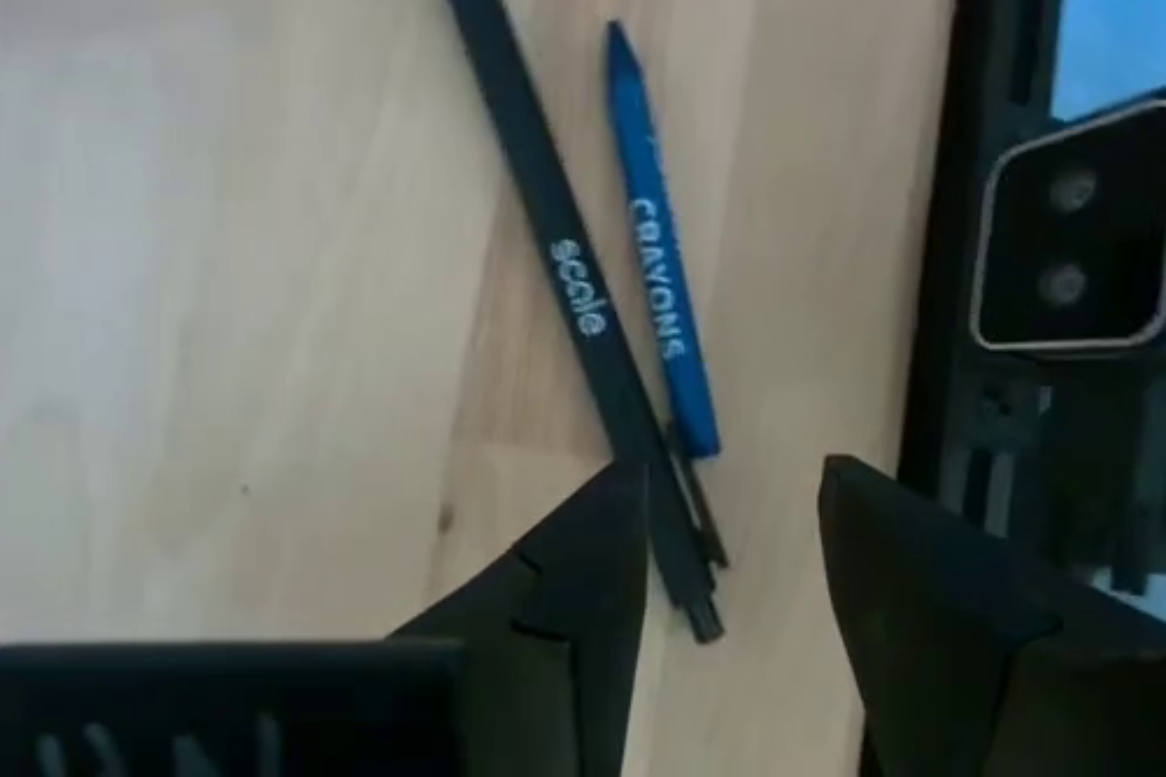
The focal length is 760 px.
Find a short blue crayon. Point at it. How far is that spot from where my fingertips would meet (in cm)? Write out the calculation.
Where the fingertips would meet: pixel (730, 497), depth ≈ 11.0 cm
Short blue crayon: pixel (659, 266), depth ≈ 14.6 cm
Ahead = object depth - fingertip depth = 14.6 - 11.0 = 3.6 cm
Right of the fingertips ≈ -1.0 cm
Down from the fingertips ≈ -3.8 cm
Total distance = sqrt(ahead^2 + right^2 + down^2) = sqrt(3.6^2 + (-1.0)^2 + (-3.8)^2) = 5.3 cm
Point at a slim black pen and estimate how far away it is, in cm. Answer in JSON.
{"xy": [578, 289], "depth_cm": 14.1}
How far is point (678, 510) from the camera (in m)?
0.144
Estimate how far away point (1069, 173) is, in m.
0.140
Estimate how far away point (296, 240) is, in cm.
13.5
